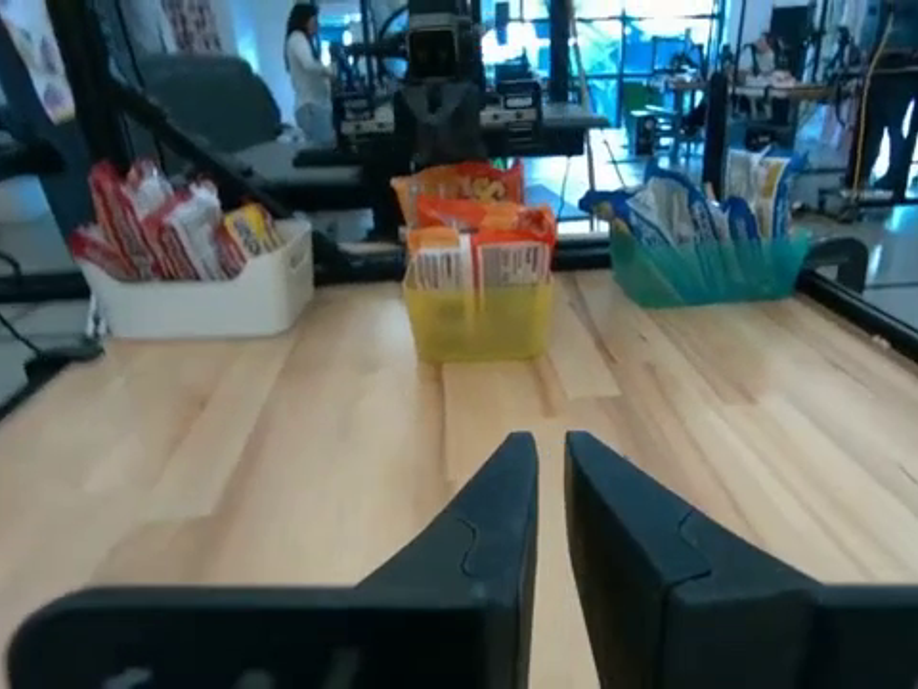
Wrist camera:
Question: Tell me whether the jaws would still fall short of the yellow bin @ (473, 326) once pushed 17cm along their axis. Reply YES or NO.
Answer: YES

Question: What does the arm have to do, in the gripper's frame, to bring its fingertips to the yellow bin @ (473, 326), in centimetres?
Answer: 3.1cm left, 10.8cm down, 39.1cm forward

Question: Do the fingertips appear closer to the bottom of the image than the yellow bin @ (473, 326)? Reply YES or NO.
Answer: YES

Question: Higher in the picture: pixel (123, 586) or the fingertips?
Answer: the fingertips

